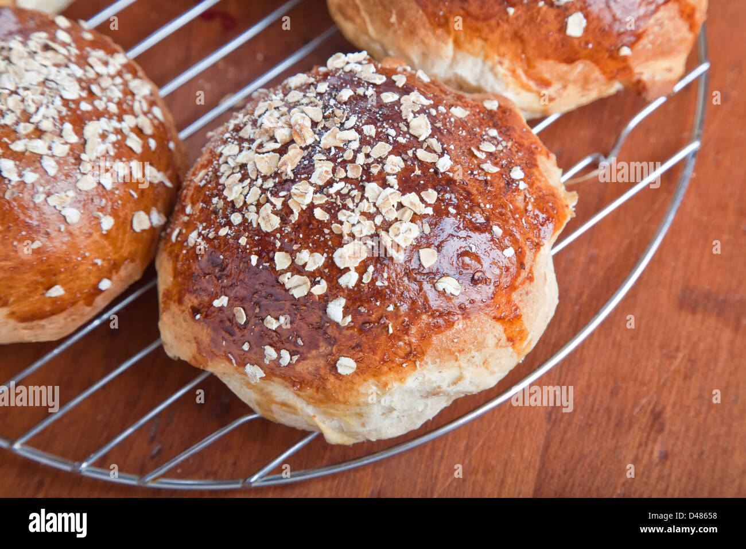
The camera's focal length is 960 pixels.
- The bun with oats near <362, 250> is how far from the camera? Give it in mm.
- around 230 mm
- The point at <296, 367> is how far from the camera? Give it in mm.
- around 236 mm
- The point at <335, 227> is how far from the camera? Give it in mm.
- around 231 mm
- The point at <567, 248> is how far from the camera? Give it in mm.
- around 293 mm
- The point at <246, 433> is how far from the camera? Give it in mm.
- around 280 mm
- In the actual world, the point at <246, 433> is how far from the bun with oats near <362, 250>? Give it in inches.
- around 3.1 in
